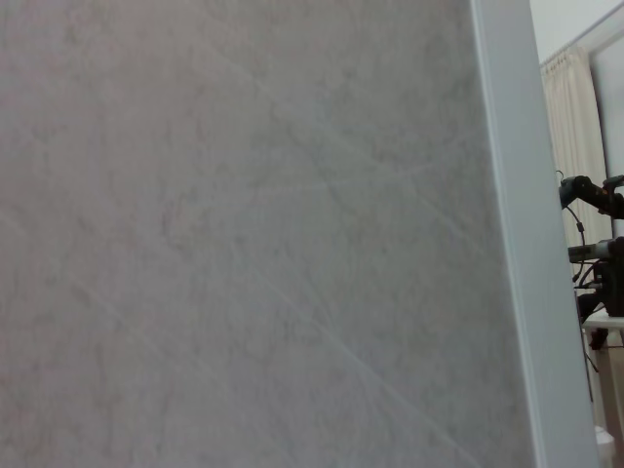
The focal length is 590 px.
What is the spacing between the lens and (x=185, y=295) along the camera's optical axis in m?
0.520

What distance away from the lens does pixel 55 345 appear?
1.651 ft

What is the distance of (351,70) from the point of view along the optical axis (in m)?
0.562

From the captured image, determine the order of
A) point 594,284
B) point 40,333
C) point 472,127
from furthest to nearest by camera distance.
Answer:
point 594,284, point 472,127, point 40,333

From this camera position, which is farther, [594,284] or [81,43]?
[594,284]

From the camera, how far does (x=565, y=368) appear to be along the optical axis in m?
0.556

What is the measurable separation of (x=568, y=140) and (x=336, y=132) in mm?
3047

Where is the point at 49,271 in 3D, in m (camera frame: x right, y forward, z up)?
(-0.231, 0.510, -0.031)

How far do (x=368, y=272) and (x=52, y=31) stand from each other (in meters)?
0.357

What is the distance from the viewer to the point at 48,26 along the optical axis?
1.753 ft

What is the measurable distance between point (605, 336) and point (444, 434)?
2.434 meters

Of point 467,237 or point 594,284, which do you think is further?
point 594,284

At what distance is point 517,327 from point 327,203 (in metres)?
0.212

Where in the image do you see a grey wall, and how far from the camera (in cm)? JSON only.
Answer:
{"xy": [244, 234], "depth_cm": 53.2}

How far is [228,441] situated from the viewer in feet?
1.675

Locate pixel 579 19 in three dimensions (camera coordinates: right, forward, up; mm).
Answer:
(1449, 3312, 1203)

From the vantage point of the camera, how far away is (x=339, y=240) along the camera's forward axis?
0.541 meters

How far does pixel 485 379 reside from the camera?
54.5cm
